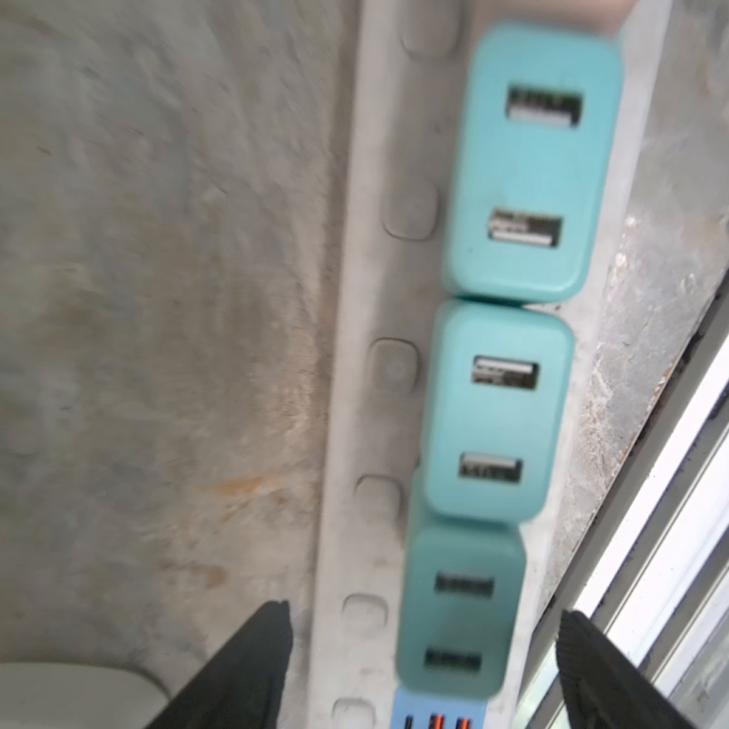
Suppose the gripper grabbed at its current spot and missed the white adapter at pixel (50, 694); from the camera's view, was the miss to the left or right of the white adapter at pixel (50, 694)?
right
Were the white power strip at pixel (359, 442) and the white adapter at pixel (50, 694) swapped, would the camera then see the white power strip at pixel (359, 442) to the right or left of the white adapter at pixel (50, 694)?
left
